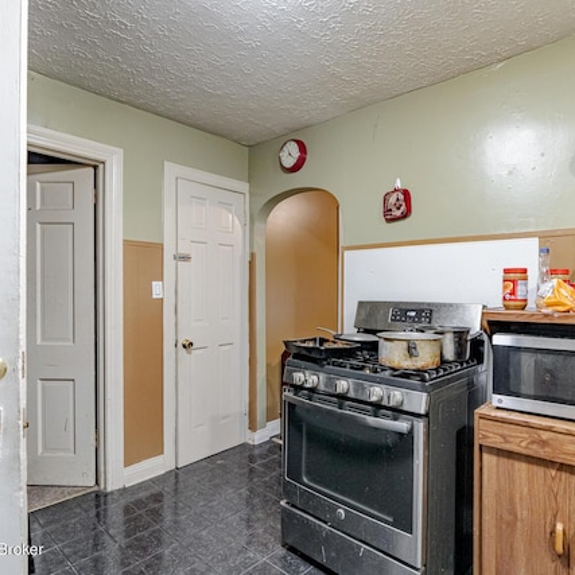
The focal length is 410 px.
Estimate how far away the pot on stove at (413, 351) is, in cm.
173.6
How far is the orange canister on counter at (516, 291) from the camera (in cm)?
169.0
